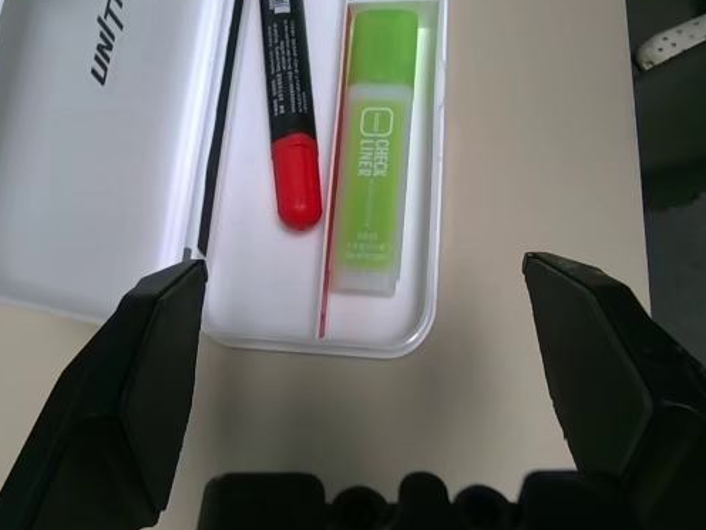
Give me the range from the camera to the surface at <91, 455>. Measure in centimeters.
7.6 cm

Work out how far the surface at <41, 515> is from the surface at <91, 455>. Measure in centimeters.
1.2 cm

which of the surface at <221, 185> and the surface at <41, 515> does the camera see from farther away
the surface at <221, 185>

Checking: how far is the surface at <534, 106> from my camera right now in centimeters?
21.6 cm

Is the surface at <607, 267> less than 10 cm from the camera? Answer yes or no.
no

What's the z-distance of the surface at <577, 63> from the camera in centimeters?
22.0 cm

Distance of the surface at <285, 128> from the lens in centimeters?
20.7 cm

